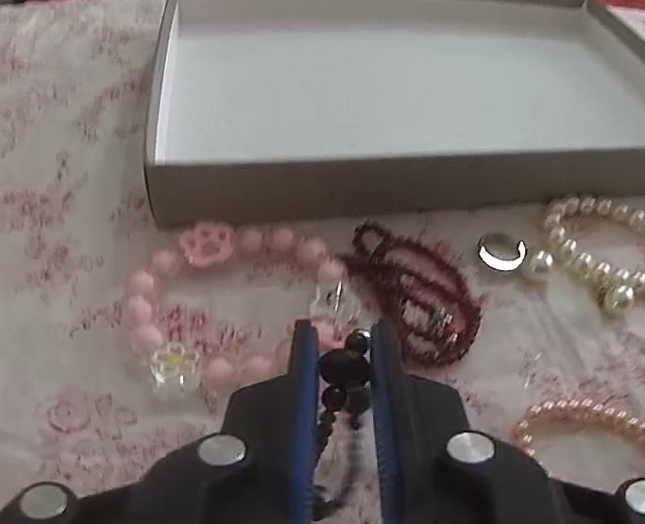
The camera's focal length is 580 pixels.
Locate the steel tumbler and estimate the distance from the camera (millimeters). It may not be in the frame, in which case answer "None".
None
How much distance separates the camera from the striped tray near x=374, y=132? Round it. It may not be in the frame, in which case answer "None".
None
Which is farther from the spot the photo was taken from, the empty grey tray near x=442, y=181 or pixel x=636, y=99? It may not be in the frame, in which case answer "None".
pixel x=636, y=99
